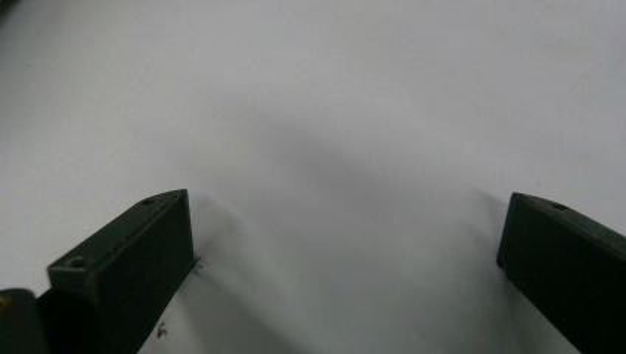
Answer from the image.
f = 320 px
Which one is closer up, the surface at [16, 260] or the surface at [135, 289]?
=> surface at [135, 289]
Determine the distance from the surface at [296, 337] to the surface at [16, 260]. Give it in inches. Digits only.
=> 3.2
Quick one: the surface at [77, 171] nearer the lens than the surface at [296, 337]? Return a boolean.
=> False
depth from camera for the surface at [570, 273]
Give it in inches. Digits only.
=> 2.4
I want to know how far the surface at [417, 242] is from the camera. Give it in inches. Digits only.
=> 4.0
What's the camera's distance to the surface at [372, 242]? Give it in inches. Digits only.
=> 4.0
